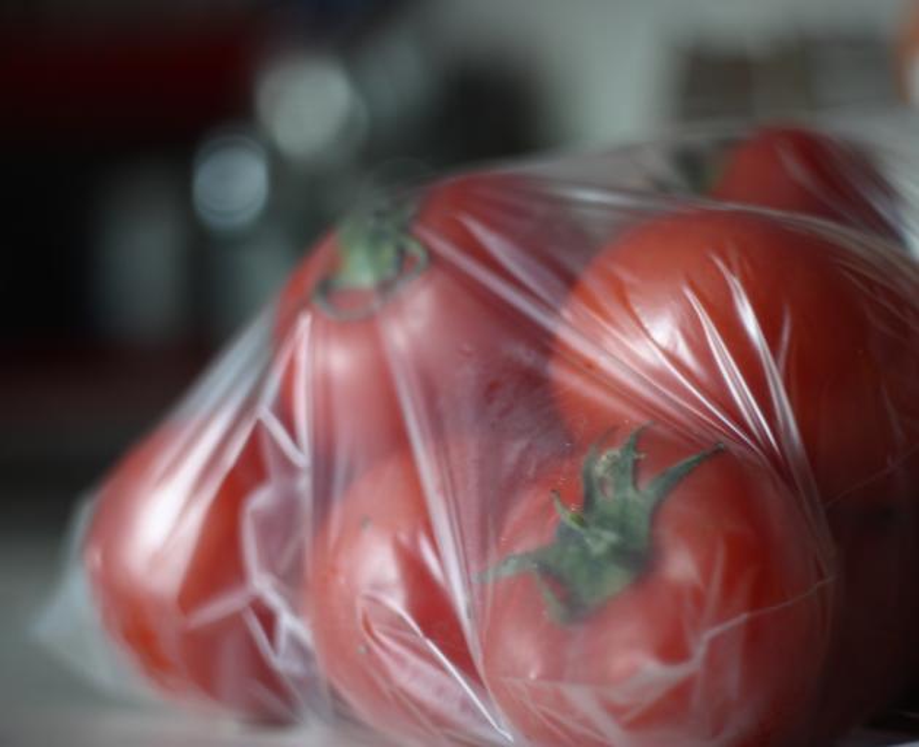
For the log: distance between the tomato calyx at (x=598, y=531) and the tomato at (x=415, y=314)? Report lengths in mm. Best guess: 86 mm.
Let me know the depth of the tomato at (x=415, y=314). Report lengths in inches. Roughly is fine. I'd say 16 in.
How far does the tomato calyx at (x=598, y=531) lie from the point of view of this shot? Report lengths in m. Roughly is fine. 0.34 m or so.
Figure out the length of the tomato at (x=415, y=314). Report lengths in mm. Somewhere around 73 mm.
